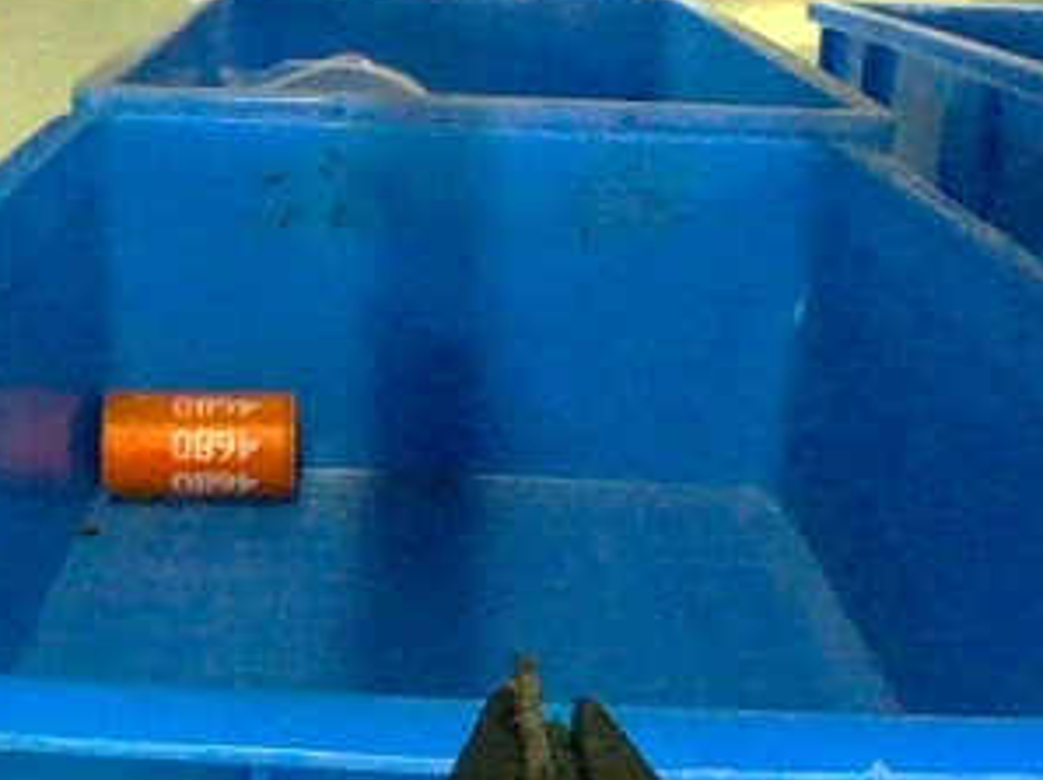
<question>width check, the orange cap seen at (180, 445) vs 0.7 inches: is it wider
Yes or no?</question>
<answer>Yes</answer>
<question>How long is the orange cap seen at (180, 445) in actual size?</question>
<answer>It measures roughly 8 centimeters.</answer>
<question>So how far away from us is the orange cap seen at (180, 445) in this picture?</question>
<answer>Looks like 57 centimeters.</answer>
